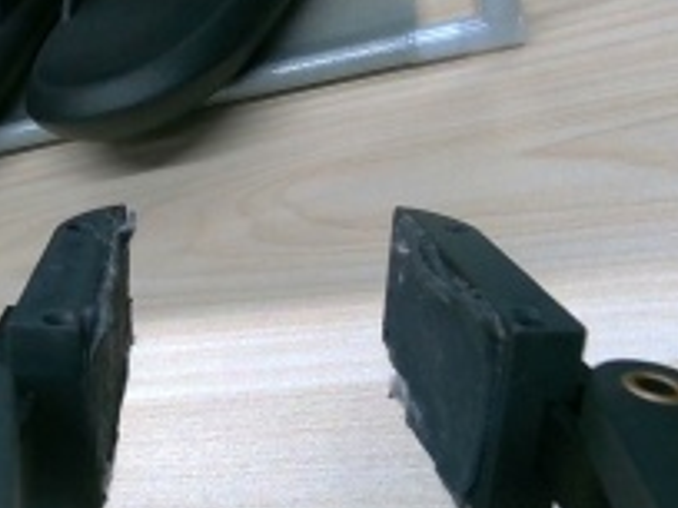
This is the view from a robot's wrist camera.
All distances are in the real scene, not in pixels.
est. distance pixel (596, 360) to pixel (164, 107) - 141 millimeters.
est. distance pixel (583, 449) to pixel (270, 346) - 117 millimeters.
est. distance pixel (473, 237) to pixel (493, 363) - 23 millimeters.
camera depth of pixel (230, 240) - 212 millimeters.
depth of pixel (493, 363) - 76 millimeters.
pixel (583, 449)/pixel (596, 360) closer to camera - Pixel (583, 449).
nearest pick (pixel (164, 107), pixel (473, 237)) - Pixel (473, 237).
